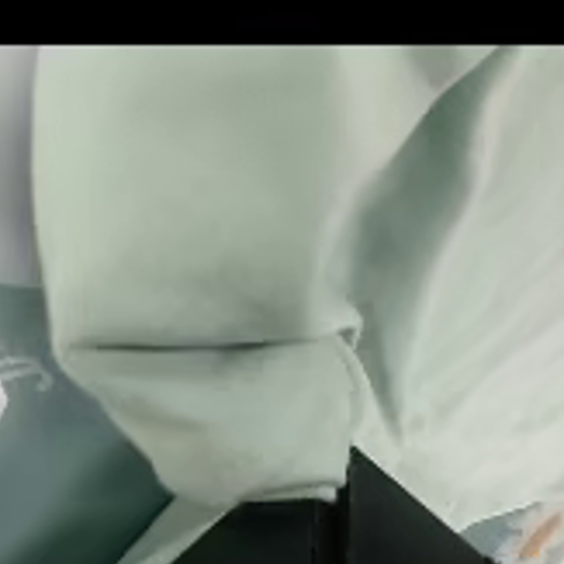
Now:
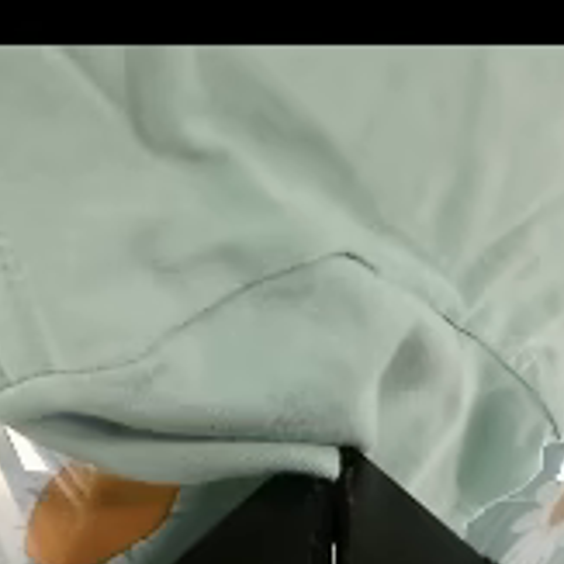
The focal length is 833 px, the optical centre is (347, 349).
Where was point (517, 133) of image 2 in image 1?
[422, 371]
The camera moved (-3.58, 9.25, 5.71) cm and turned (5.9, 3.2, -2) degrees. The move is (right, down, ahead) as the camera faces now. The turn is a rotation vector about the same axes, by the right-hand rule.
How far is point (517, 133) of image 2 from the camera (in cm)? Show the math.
Same point in image 1: (422, 371)
Lens distortion: small
Corrected for the turn = (422, 371) rotated by (-5.9, -3.2, 2) degrees = (373, 459)
Parallax in y = 459 − 133 = 326 px
Pixels from centre = 459 − 349 = 110 px
Depth = (focal length × move down − pixels from centre × move ahead) ÷ parallax = (833 × 9.25 − 110 × 5.71) ÷ 326 = (7705.25 − 628.1) ÷ 326 = 7077.15 ÷ 326 = 21.7 cm
